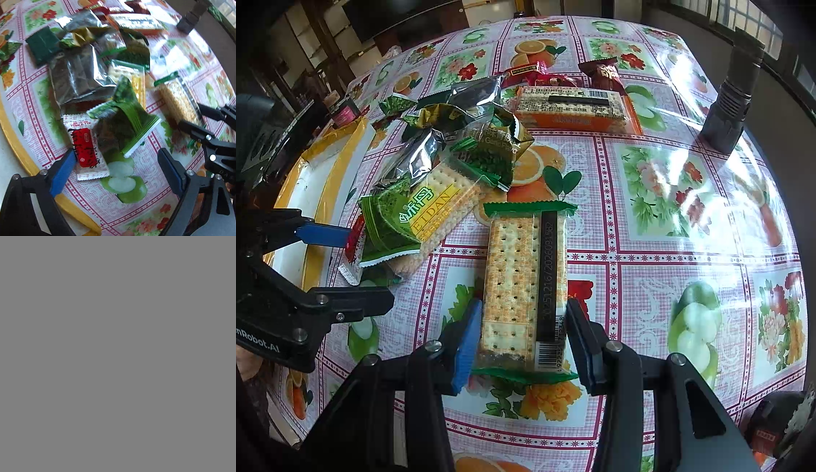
(1) What depth would a depth sensor at the camera report for the long cracker pack at pixel (523, 279) (cm)?
Solution: about 11.7 cm
(2) Pick the farther one: pixel (601, 78) or pixel (429, 80).
Solution: pixel (429, 80)
(3) what's the real distance pixel (344, 161) to the long cracker pack at pixel (523, 279)
Answer in cm.
Solution: about 24.9 cm
(4) So how far is pixel (429, 80) from pixel (601, 78) (cm)?
Solution: about 27.2 cm
(5) Quick one: depth of pixel (568, 180) (cm)?
Solution: about 16.1 cm
(6) How far off is pixel (699, 173) from whoever took this picture (cm)?
Solution: about 14.9 cm
(7) Could you work out the distance between pixel (471, 141) and pixel (656, 201) (cm)?
Solution: about 15.1 cm
